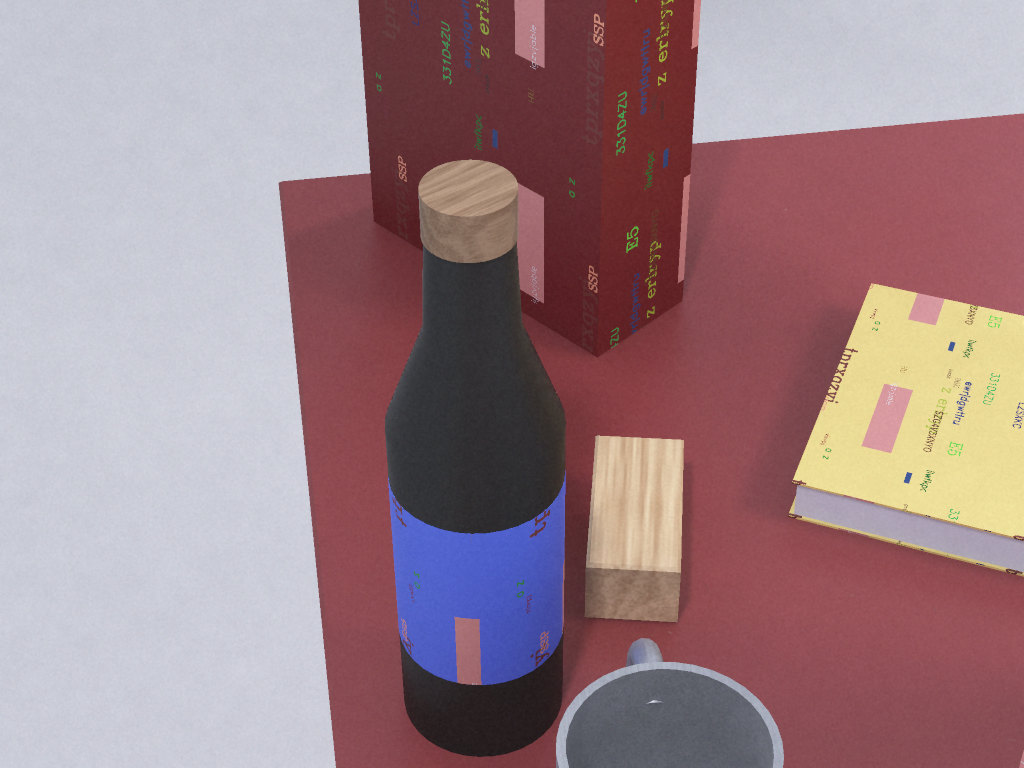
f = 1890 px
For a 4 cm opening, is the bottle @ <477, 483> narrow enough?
No
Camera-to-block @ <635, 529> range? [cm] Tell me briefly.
The block @ <635, 529> sits about 73.9 cm away.
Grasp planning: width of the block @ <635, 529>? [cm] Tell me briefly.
That'd be about 3.6 cm.
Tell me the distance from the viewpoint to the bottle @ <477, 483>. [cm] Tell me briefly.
Roughly 60.4 cm.
